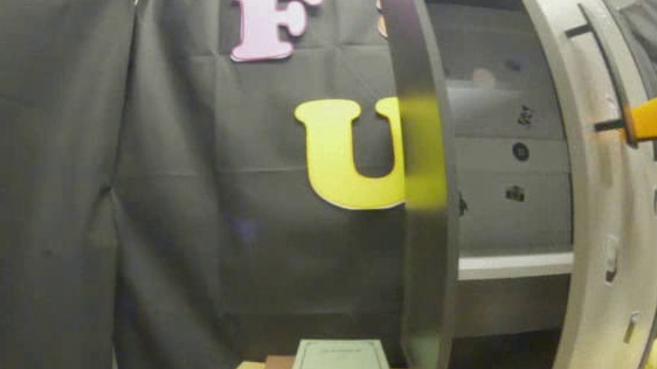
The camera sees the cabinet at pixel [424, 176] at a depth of 57.3 cm.
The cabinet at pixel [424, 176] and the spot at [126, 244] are 74.4 cm apart.
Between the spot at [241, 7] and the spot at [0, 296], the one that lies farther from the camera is the spot at [241, 7].
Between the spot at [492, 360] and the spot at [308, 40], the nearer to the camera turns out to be the spot at [492, 360].
